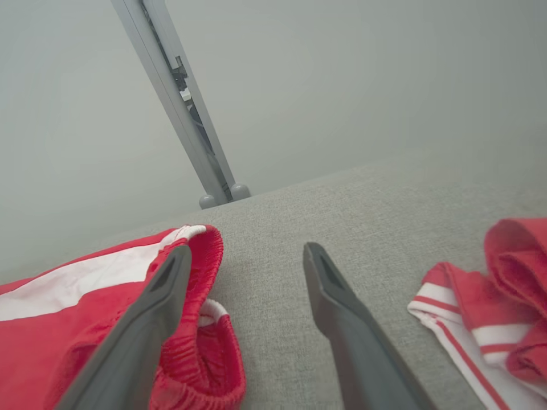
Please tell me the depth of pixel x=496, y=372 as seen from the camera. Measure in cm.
12.4 centimetres.
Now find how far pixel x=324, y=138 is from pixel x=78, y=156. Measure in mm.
491 millimetres.
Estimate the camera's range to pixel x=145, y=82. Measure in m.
0.459 metres.
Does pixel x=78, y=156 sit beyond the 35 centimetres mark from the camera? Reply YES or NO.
YES.
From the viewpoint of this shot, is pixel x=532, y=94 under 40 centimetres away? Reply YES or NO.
NO.
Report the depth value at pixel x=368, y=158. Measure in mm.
573 millimetres.
